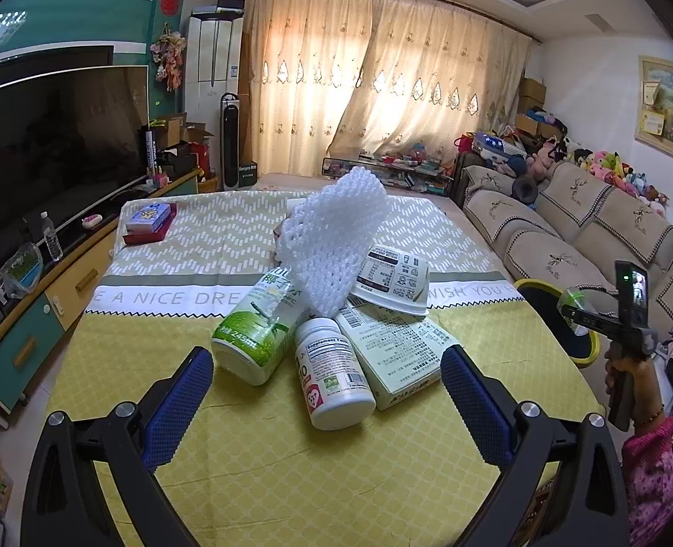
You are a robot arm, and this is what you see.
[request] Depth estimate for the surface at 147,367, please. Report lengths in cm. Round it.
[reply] Looks like 20 centimetres.
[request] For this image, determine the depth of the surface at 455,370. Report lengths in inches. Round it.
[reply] The depth is 4 inches.
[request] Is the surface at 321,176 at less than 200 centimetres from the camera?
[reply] No
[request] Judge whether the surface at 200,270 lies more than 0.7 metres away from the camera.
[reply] No
